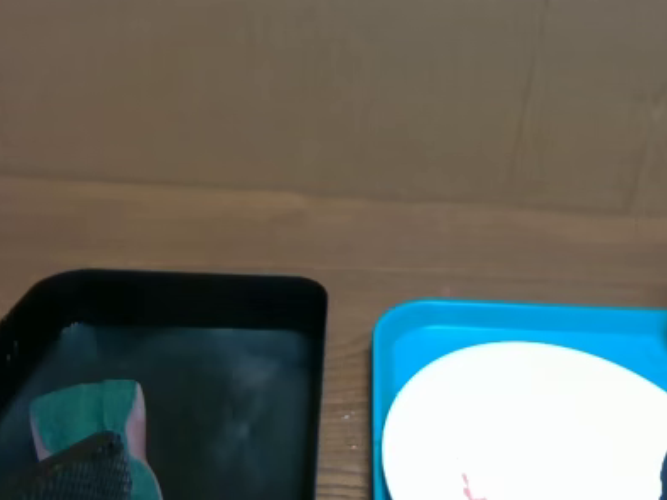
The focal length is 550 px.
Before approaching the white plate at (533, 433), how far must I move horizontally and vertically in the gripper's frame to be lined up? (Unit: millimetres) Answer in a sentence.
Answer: The alignment correction needed for the white plate at (533, 433) in the end effector's frame is 79 millimetres to the right and 155 millimetres down.
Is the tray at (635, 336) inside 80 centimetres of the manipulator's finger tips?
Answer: Yes
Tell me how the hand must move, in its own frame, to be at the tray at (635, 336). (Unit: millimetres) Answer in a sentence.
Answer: Measured from the fingertips in the tool frame, the tray at (635, 336) lies 180 millimetres to the right, 159 millimetres down and 282 millimetres forward.
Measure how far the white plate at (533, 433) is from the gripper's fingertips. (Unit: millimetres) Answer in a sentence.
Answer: The straight-line distance between the gripper tips and the white plate at (533, 433) is 246 millimetres.
